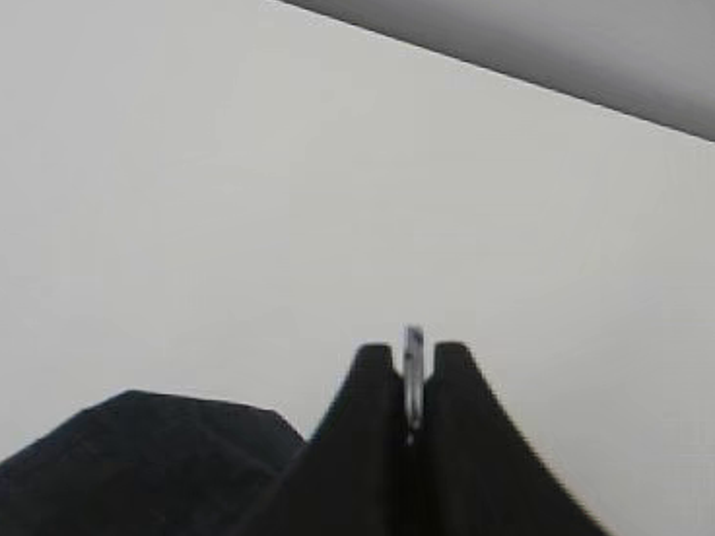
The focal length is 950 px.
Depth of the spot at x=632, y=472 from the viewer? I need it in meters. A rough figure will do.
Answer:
about 0.33m
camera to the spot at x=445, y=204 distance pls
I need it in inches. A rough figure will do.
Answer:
about 16in
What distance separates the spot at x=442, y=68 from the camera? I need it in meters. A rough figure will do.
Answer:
about 0.43m
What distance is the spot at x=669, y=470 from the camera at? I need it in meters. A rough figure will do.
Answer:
about 0.33m
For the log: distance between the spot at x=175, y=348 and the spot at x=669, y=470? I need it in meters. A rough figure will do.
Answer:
about 0.19m
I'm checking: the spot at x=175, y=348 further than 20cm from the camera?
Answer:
yes
